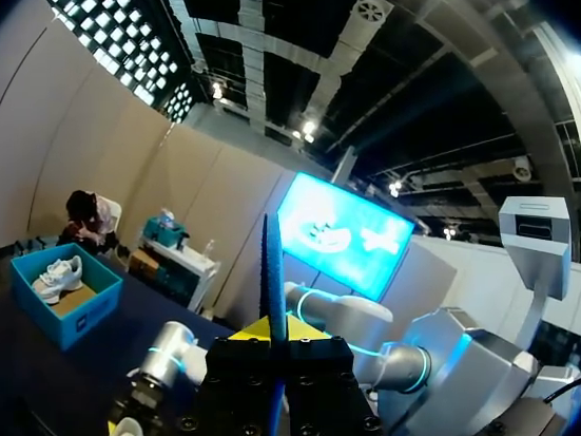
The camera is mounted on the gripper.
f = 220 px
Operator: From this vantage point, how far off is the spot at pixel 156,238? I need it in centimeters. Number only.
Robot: 171
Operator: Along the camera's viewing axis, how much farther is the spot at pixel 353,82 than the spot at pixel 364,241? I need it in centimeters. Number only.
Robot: 311
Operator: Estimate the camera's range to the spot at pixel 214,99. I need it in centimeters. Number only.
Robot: 789
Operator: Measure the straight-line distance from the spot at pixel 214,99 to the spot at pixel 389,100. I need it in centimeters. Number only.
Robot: 671
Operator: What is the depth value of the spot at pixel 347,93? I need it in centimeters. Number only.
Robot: 516
